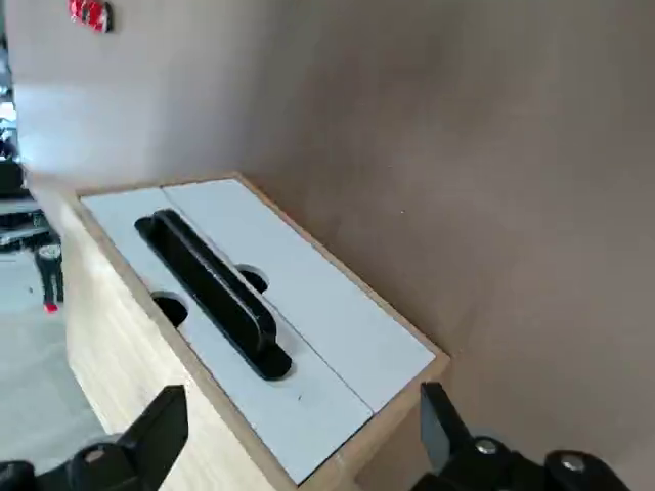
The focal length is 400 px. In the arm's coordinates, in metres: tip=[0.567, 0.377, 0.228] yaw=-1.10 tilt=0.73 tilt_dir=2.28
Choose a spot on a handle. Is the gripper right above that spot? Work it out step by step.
Handle: pixel (212, 293)
Spot straight below the gripper: (501, 255)
Error right in the image ~ -0.168 m
Error up in the image ~ -0.026 m
Image right, in the arm's axes = (cos(yaw), sin(yaw)) = (cos(-1.10), sin(-1.10)) = (0.454, -0.891)
Image up, in the arm's axes = (-sin(yaw), cos(yaw)) = (0.891, 0.454)
Move = error right * image right + error up * image up = -0.168 * (0.454, -0.891) + (-0.026) * (0.891, 0.454) = (-0.099, 0.138) m
Target = tip + move = (0.567, 0.377) + (-0.099, 0.138) = (0.468, 0.515) m
Distance to move = sqrt((-0.099)**2 + 0.138**2) = 0.170 m
Lined up (within 0.02 m)? 0.170 >= 0.02, so no
